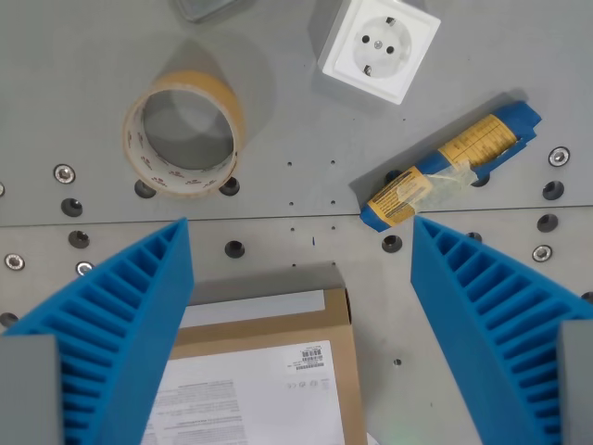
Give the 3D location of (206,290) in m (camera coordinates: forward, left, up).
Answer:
(0.520, 0.087, -0.058)

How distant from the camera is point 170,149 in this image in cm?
45.9

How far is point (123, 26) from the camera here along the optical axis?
16.44 inches

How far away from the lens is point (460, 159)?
0.436 metres

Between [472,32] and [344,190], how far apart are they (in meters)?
0.156

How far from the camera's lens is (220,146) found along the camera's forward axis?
458 millimetres

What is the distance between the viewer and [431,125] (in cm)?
45.4

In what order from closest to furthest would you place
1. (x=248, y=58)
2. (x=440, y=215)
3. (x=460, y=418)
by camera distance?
(x=248, y=58)
(x=440, y=215)
(x=460, y=418)

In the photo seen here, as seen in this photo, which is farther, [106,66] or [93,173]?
[93,173]

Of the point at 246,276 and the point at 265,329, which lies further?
the point at 246,276

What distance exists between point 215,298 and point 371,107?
226mm

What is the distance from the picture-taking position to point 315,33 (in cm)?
42.2

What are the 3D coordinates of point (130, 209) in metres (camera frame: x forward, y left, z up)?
(0.483, 0.146, 0.017)

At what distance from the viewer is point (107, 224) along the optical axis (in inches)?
19.29

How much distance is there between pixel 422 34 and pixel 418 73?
62 mm

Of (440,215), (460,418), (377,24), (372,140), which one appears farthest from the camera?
(460,418)

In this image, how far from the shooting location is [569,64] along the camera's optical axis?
434 millimetres

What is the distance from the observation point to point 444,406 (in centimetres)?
58.3

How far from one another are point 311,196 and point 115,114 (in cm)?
17.2

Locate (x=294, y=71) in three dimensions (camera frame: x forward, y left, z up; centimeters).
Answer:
(43.4, 0.4, 12.1)

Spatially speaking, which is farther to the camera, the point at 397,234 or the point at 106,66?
the point at 397,234

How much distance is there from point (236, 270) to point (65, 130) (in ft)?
0.605

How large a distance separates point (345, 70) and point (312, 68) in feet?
0.177
